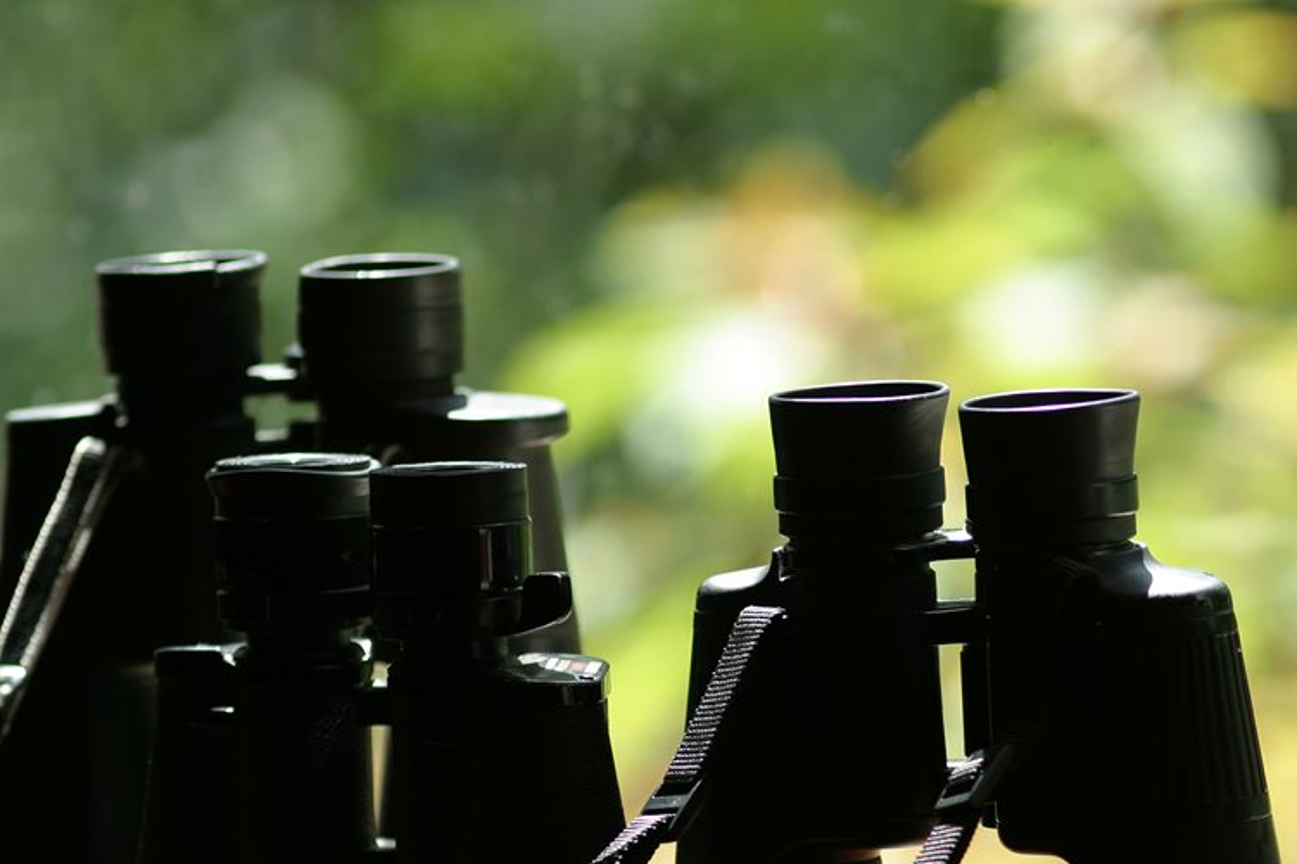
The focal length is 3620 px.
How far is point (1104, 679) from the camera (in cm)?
79.9
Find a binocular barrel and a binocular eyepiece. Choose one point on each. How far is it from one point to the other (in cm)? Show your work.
Binocular barrel: at (819, 700), depth ≈ 82.4 cm
Binocular eyepiece: at (1050, 467), depth ≈ 79.6 cm
Difference in the image plane ≈ 7.4 cm
Depth difference = 82.4 − 79.6 = 2.8 cm
Distance = √(difference in the image plane² + depth difference²) = √(7.4² + 2.8²) = 7.9 cm
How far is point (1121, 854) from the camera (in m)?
0.797
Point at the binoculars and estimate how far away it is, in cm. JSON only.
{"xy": [1026, 669], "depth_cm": 80.8}
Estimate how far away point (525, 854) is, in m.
0.812
